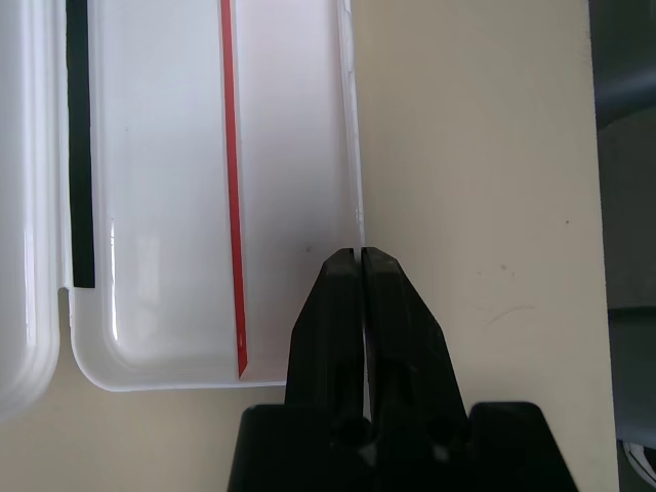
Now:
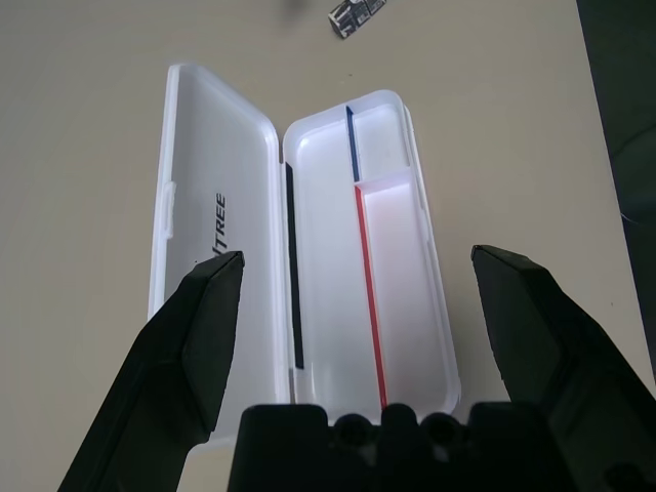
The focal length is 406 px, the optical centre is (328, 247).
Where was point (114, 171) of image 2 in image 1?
out of view
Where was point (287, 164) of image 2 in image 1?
out of view
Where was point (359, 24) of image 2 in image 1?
out of view
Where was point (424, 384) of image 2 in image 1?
hidden
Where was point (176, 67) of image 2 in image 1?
out of view
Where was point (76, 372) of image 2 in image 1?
out of view
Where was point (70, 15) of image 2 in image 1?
out of view
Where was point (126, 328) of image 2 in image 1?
out of view
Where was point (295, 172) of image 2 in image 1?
out of view
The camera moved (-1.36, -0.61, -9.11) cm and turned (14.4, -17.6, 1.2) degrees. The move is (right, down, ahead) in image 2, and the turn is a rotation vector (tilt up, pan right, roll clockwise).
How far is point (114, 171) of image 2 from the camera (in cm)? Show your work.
Match in image 1: out of view, so can't triangulate
Depth by eye ≈ 37.1 cm
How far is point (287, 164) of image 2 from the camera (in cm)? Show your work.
Match in image 1: out of view, so can't triangulate
Depth by eye ≈ 27.7 cm
